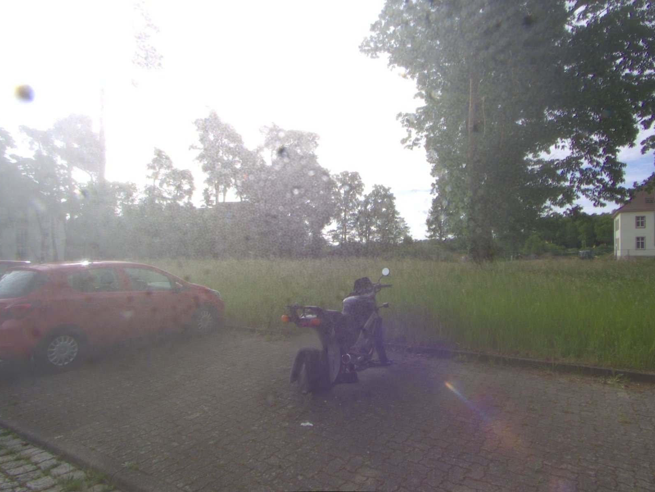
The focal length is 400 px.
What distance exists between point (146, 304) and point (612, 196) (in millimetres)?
27159

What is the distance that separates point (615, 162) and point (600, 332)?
21357mm

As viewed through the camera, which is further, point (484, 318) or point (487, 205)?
point (487, 205)

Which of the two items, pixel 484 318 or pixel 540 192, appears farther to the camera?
pixel 540 192

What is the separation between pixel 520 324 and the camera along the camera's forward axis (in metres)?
5.99

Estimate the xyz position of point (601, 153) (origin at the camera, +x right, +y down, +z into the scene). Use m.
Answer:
(15.75, -5.12, 23.17)

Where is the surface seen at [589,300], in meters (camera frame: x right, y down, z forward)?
(4.20, 0.84, 6.41)

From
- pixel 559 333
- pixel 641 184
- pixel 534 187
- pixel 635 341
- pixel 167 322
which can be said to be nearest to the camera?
pixel 635 341

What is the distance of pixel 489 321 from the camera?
20.3ft

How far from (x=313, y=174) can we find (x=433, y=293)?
4659 centimetres

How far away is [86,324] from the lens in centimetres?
581

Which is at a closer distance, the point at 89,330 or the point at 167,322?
the point at 89,330

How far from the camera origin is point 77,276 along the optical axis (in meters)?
7.04

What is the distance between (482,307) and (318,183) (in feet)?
157

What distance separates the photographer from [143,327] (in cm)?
659

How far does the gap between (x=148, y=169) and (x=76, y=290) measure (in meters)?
76.7

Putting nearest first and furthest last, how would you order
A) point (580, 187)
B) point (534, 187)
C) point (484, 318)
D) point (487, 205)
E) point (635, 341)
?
point (635, 341) < point (484, 318) < point (487, 205) < point (534, 187) < point (580, 187)

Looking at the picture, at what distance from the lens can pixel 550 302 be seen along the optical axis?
6.26 m

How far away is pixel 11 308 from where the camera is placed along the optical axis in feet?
17.3

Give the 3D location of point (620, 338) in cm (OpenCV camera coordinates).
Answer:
(403, 123, 549)

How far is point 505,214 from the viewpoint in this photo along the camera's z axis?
1958 centimetres

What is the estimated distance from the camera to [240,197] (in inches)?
2760

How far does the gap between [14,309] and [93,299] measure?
92 cm
